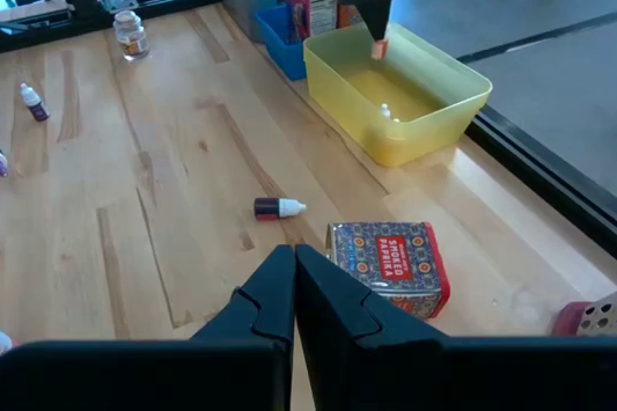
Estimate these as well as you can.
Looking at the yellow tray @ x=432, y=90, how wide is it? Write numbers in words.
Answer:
two hundred eight millimetres
